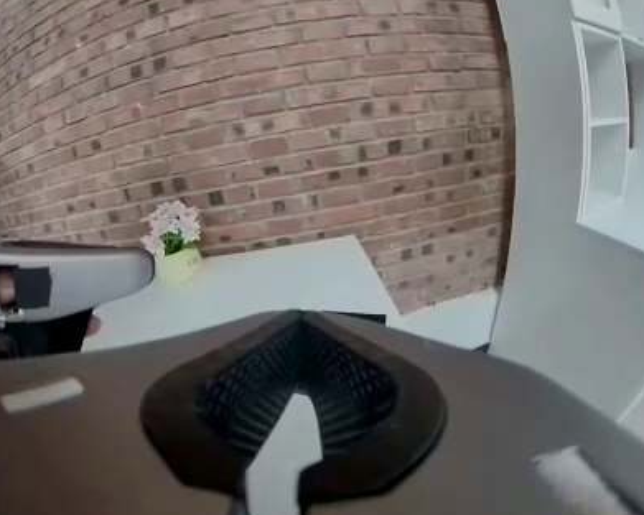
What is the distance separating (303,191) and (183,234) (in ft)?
1.102

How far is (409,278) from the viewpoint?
2.831 ft

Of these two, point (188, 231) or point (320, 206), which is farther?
point (320, 206)

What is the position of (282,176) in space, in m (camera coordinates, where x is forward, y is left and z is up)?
(0.644, 0.108, 0.217)

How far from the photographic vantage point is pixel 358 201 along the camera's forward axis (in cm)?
70.4

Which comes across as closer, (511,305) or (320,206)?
(320,206)

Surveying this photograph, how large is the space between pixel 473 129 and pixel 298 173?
0.563m

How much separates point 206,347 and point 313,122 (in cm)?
63.5

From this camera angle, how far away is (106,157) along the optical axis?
0.550 meters

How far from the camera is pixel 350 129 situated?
0.602 meters

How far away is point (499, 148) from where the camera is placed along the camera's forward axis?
0.679 metres

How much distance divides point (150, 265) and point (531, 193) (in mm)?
900

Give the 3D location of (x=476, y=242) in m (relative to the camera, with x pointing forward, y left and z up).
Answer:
(0.835, -0.557, 0.031)

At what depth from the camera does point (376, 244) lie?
77.9 centimetres

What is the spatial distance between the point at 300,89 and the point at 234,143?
0.230 m

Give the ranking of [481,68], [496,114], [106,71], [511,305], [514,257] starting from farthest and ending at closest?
[511,305], [514,257], [496,114], [481,68], [106,71]

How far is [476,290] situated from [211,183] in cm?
104.0

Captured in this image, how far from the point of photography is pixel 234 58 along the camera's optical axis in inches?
18.66

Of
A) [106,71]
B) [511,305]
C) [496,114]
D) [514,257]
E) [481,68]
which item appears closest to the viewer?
[106,71]

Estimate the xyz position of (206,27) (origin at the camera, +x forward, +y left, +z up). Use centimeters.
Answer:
(41.9, 30.0, 57.9)

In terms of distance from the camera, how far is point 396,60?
0.522 m

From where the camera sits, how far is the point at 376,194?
0.702 metres

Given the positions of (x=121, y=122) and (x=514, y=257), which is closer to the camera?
(x=121, y=122)
